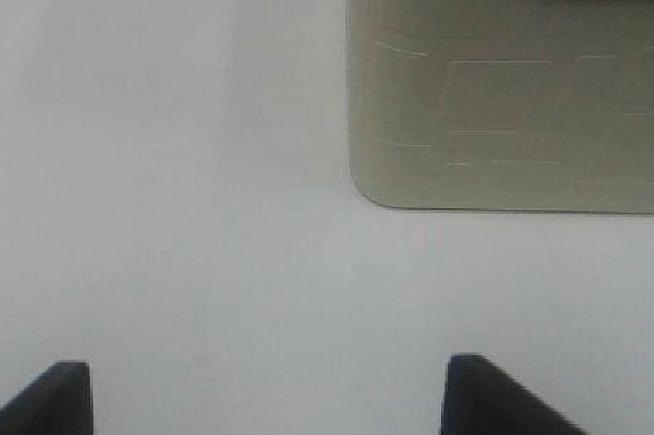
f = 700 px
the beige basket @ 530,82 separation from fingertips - 27.7 cm
